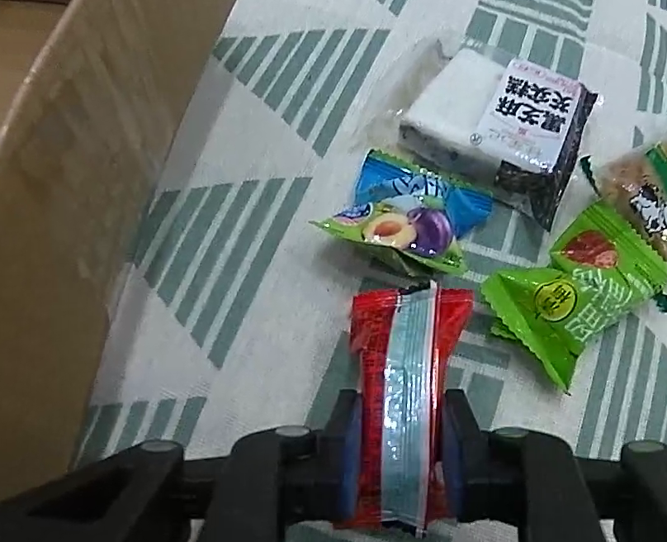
As for point (615, 66) and point (120, 503), the farther away is point (615, 66).
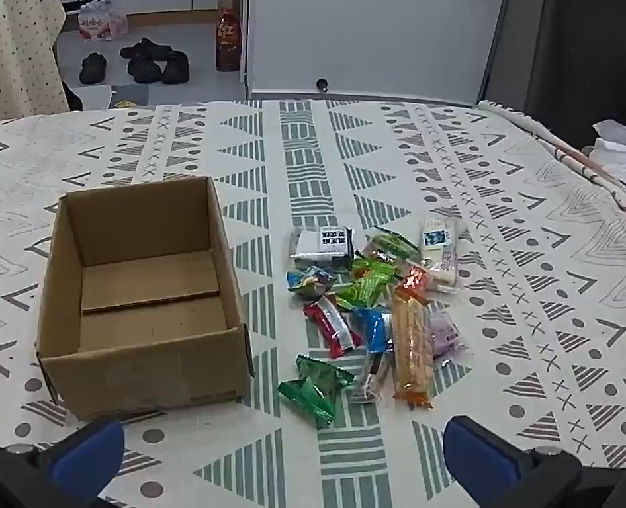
As for point (243, 165) and point (229, 362), the farther away is point (243, 165).
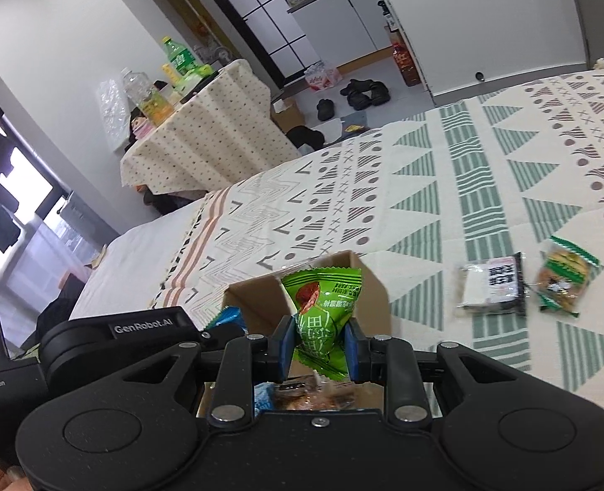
As for point (154, 235) and point (434, 94), the farther away is point (434, 94).
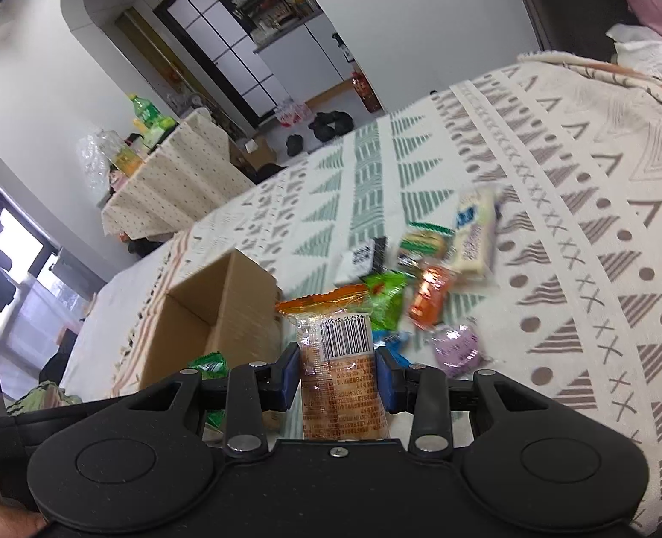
As for point (131, 46) and point (68, 259), the farther away is point (131, 46).
